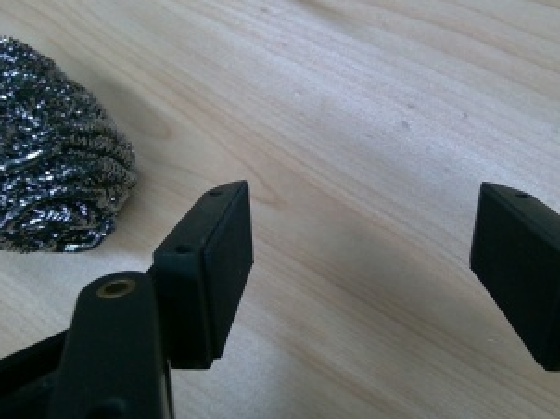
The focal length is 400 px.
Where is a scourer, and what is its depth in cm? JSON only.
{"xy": [36, 177], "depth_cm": 10.4}
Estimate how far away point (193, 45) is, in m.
0.155
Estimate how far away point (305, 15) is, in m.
0.156
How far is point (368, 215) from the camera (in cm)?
14.2
